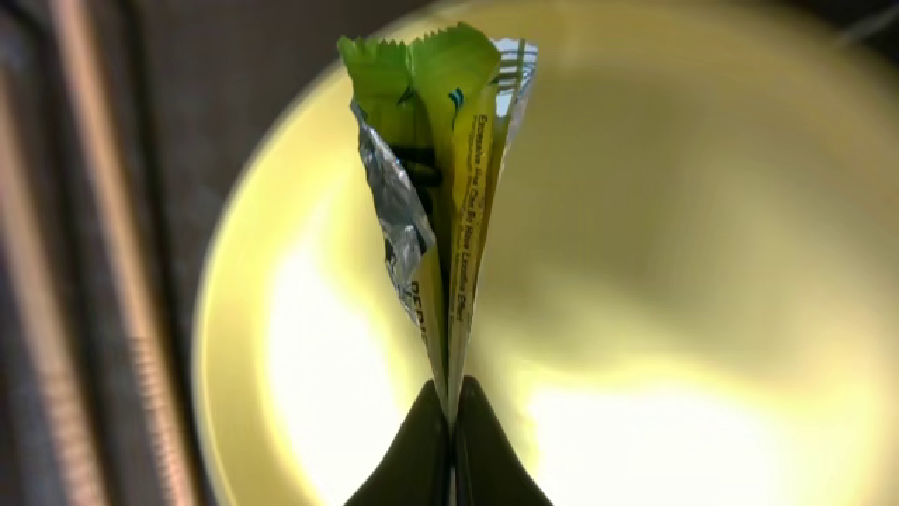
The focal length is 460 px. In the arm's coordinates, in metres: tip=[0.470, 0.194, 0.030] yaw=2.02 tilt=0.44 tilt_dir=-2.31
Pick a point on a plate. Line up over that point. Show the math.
Plate: at (684, 353)
Where the gripper would land: (464, 376)
Offset right in the picture ≈ 0.056 m
Offset up in the picture ≈ 0.008 m
Picture right, in the arm's axes = (cos(yaw), sin(yaw)) = (cos(2.02), sin(2.02)) = (-0.434, 0.901)
Picture up, in the arm's axes = (-sin(yaw), cos(yaw)) = (-0.901, -0.434)
Move = offset right × picture right + offset up × picture up = 0.056 × (-0.434, 0.901) + 0.008 × (-0.901, -0.434) = (-0.032, 0.047) m
New position = tip + move = (0.470, 0.194) + (-0.032, 0.047) = (0.438, 0.241) m
Distance to move = √((-0.032)² + 0.047²) = 0.057 m
Lined up before moving (within 0.02 m)? 0.057 ≥ 0.02, so no
